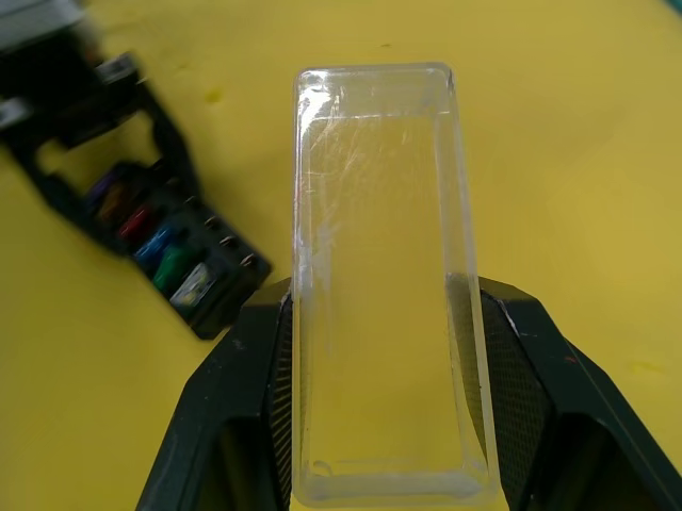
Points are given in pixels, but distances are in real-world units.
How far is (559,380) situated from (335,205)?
0.06 metres

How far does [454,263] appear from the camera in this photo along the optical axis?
8.8 centimetres

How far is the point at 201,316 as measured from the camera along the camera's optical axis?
0.18 meters

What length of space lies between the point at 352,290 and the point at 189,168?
163 mm

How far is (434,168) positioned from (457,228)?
0.02m

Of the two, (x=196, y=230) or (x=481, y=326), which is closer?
(x=481, y=326)

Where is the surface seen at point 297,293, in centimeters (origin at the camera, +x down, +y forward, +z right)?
(0.9, 8.9, -0.9)

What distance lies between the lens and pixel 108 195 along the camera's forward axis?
213 millimetres

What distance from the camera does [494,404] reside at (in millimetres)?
77

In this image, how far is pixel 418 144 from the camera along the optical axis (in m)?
0.10

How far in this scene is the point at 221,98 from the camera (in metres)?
0.26

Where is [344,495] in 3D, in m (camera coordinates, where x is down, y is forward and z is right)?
(0.046, 0.078, 0.001)

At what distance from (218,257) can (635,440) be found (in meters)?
0.17

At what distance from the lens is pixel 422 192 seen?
9.8 cm

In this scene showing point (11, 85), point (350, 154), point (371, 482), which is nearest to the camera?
point (371, 482)

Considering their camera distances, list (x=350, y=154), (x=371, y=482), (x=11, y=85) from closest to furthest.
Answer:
1. (x=371, y=482)
2. (x=350, y=154)
3. (x=11, y=85)

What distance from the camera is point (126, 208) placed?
21.1 centimetres

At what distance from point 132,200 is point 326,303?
0.545 ft

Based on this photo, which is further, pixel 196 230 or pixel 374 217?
pixel 196 230

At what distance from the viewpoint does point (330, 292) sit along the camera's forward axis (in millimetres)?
89

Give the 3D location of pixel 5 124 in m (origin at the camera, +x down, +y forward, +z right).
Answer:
(-0.057, 0.182, -0.149)

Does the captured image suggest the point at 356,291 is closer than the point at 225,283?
Yes
